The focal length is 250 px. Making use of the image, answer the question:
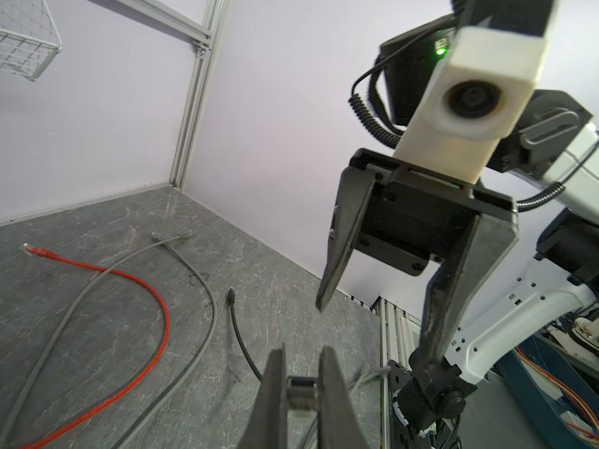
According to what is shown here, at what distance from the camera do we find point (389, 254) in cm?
18.6

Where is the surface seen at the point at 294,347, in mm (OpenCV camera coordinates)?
(-10, 216, 479)

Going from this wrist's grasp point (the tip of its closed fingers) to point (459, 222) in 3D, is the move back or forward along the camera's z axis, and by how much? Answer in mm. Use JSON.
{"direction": "forward", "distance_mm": 56}

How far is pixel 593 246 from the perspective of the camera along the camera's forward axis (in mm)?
313

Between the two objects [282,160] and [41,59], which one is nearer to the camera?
[41,59]

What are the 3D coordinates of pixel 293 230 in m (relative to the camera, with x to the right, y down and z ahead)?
(-0.017, 0.017, 0.770)

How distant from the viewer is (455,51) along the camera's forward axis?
0.312 feet

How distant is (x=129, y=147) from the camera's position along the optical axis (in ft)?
2.024

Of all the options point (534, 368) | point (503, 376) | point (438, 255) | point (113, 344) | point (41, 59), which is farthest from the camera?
point (534, 368)

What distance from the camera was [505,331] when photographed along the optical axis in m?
0.357

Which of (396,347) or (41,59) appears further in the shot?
(396,347)

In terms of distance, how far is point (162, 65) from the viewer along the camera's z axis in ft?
1.944

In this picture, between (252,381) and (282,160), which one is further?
(282,160)

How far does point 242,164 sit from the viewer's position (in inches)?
29.74

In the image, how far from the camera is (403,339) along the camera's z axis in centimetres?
64.6

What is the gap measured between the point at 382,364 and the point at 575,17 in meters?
0.745

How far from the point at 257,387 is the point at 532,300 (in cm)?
40.5

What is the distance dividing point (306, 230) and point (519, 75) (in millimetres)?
674

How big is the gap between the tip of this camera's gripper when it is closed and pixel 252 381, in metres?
0.354

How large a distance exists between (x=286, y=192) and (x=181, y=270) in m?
0.354

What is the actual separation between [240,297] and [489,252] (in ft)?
1.525

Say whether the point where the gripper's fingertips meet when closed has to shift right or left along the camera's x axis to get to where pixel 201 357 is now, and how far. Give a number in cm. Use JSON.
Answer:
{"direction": "left", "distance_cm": 14.9}

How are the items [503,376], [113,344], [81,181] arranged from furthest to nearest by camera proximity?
1. [503,376]
2. [81,181]
3. [113,344]

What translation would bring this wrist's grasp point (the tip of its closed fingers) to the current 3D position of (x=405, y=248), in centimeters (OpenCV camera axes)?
(7.7, -3.4, 8.5)

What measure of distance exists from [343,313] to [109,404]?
46.5 centimetres

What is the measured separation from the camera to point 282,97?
67.2cm

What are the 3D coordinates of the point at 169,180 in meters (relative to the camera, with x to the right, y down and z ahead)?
(-0.416, -0.132, 0.801)
